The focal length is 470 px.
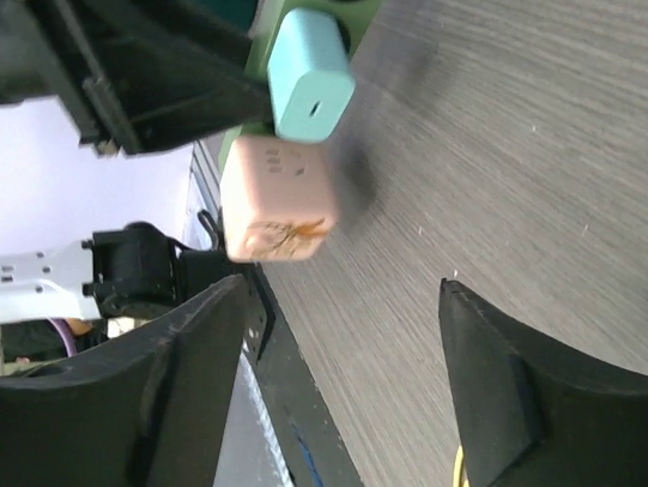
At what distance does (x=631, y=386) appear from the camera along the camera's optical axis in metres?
0.062

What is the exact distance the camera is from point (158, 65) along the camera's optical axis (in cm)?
22.3

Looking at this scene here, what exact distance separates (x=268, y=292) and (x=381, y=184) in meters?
0.217

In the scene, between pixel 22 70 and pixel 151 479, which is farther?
pixel 22 70

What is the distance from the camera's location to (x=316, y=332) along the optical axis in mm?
372

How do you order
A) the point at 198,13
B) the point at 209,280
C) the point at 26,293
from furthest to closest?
the point at 209,280
the point at 26,293
the point at 198,13

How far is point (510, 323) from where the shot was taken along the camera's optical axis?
10.1 cm

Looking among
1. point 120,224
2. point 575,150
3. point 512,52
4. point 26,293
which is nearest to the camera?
point 575,150

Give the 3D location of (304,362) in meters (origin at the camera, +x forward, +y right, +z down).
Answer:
(0.393, -0.016, 0.099)

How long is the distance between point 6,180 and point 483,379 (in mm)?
767

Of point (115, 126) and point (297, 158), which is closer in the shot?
point (115, 126)

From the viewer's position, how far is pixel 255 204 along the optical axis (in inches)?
9.65

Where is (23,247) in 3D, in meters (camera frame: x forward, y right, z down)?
(0.748, -0.466, 0.006)

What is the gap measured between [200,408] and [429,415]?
17.4 cm

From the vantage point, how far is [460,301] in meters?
0.117

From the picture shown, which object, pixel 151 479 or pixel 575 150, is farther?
pixel 575 150

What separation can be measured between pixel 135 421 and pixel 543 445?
62 mm

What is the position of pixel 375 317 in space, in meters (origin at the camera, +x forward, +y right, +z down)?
(0.295, 0.033, 0.046)

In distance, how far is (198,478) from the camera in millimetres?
107

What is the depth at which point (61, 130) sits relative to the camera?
2.190 feet

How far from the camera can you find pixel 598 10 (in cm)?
15.8

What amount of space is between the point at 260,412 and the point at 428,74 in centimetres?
37.7

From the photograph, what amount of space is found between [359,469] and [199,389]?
247 mm
